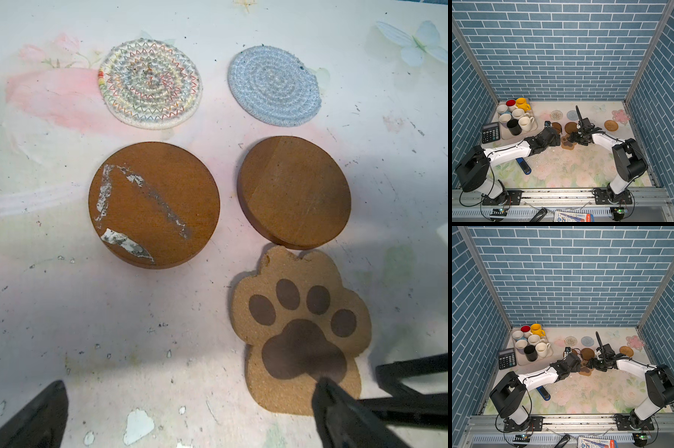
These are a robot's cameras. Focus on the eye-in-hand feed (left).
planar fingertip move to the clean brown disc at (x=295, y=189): 100 millimetres to the right, 24 millimetres up
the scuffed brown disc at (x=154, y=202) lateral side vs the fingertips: left
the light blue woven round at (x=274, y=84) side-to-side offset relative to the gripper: 98 millimetres to the right
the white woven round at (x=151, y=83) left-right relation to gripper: left
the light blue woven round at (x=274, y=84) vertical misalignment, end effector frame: 109 millimetres up
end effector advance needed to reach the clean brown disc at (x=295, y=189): 167 millimetres
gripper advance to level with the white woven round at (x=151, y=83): 236 millimetres
